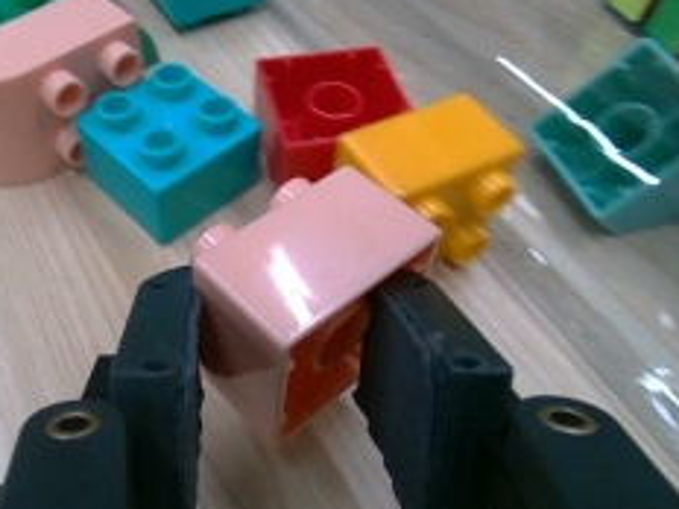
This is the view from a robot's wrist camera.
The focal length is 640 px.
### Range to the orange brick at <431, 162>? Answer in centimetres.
12.8 centimetres.

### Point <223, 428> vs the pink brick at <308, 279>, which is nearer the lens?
The pink brick at <308, 279>.

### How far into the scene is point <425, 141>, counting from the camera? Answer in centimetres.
13.1 centimetres.

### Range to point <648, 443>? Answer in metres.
0.133 metres.

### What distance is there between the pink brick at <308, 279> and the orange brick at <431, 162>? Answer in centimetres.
5.2 centimetres.

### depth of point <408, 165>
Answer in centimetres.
12.6 centimetres.

